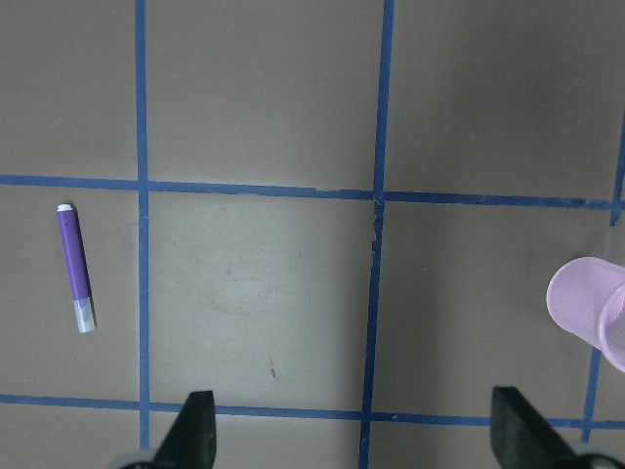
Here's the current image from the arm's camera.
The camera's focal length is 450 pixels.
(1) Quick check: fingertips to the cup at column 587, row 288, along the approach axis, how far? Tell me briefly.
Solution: The approach-axis offset between the TCP and the cup at column 587, row 288 is 247 millimeters.
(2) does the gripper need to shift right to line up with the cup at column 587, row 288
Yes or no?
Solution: Yes.
